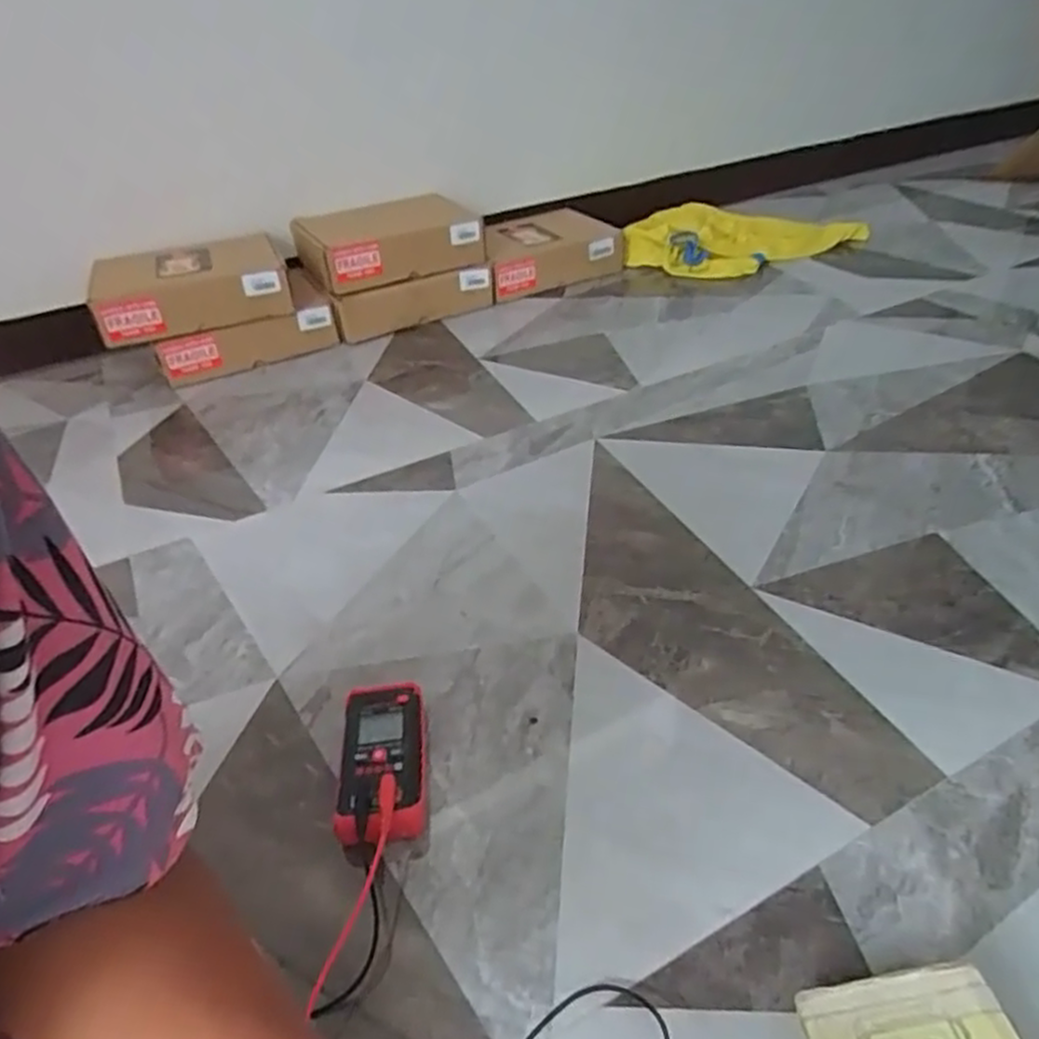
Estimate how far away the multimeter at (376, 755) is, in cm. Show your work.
Edge pixels: (375, 686), (374, 845)
True size ≈ 11.5 cm
Size in the image = √((375 − 374)² + (845 − 686)²) = 159 px
Focal length ≈ 730 px
Distance from the camera = focal length × true size / size in the image = 730 × 11.5 / 159 = 52.8 cm
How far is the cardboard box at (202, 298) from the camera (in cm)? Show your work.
Edge pixels: (87, 307), (285, 273)
True size ≈ 29.4 cm
Size in the image = √((285 − 87)² + (307 − 273)²) = 201 px
Distance from the camera = focal length × true size / size in the image = 730 × 29.4 / 201 = 106.8 cm
